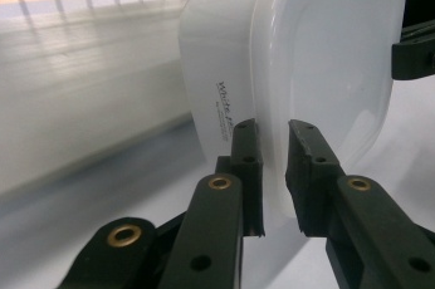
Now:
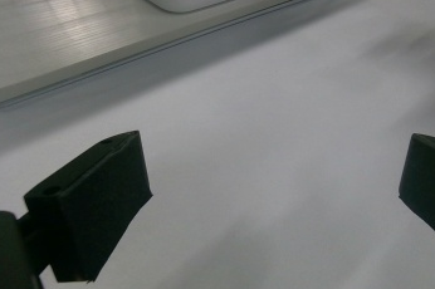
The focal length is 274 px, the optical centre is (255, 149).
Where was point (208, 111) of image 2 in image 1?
hidden
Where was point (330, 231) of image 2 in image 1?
out of view
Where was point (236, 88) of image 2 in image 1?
hidden
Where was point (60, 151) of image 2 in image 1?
out of view
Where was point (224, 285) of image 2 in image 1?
out of view
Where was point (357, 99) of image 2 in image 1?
hidden
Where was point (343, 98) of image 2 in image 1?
hidden
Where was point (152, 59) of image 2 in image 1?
[112, 168]
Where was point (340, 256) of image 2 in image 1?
out of view
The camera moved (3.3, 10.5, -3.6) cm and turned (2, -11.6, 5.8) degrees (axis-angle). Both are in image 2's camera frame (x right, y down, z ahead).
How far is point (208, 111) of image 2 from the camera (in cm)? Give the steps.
Match in image 1: hidden, so can't triangulate
Depth ≈ 20.0 cm
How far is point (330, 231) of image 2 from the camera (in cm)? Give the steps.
Match in image 1: out of view, so can't triangulate
Depth ≈ 14.7 cm
